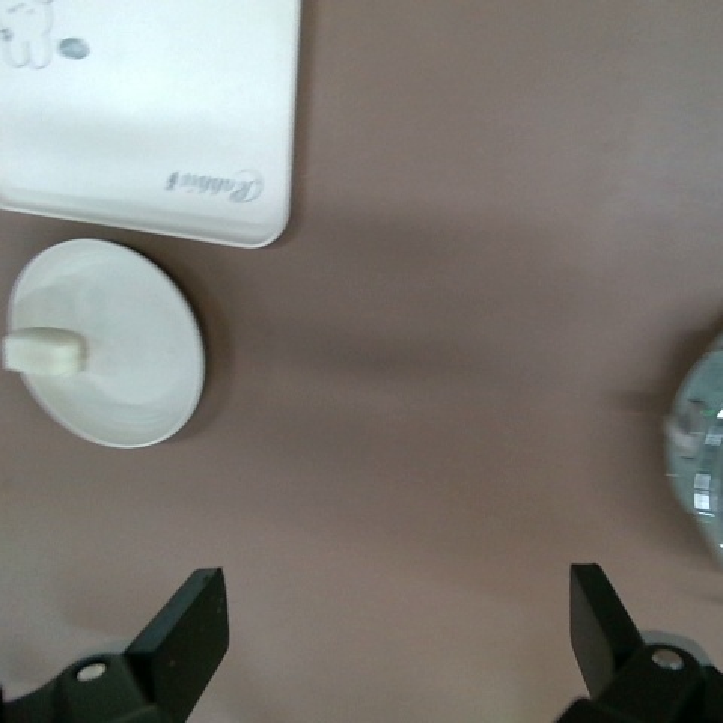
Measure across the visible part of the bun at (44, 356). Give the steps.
True size ≈ 4.6 cm
Opposite edges: (44, 327), (44, 375)
Apparent size = 375 - 327 = 48 px
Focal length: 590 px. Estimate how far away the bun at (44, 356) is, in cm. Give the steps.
Distance = focal length × true size / apparent size = 590 × 4.6 / 48 = 56.5 cm
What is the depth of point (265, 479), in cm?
57.3
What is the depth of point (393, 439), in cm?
53.1
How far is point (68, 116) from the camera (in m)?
0.502
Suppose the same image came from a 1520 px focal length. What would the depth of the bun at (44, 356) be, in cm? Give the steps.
Distance = focal length × true size / apparent size = 1520 × 4.6 / 48 = 145.7 cm
